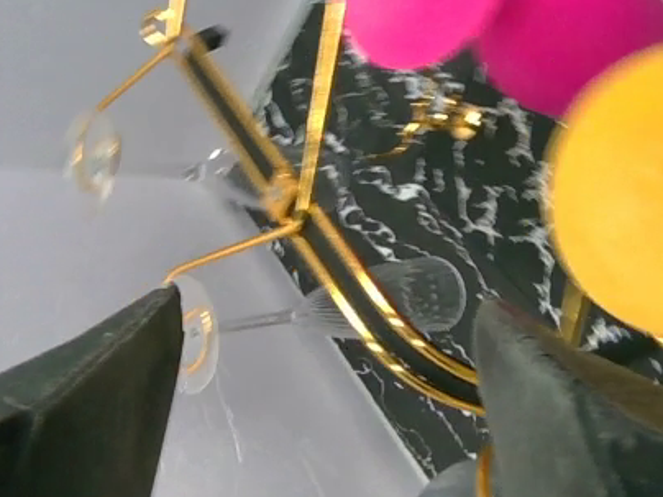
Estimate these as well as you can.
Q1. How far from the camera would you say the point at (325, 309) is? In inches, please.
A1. Around 15.4 in

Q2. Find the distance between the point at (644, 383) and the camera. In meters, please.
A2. Around 0.092 m

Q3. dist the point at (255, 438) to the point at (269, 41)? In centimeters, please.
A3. Around 42.2 cm

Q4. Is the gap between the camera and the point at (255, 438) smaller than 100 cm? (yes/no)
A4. Yes

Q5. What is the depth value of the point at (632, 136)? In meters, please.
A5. Around 0.166 m

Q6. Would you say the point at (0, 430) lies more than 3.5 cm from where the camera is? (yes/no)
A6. Yes

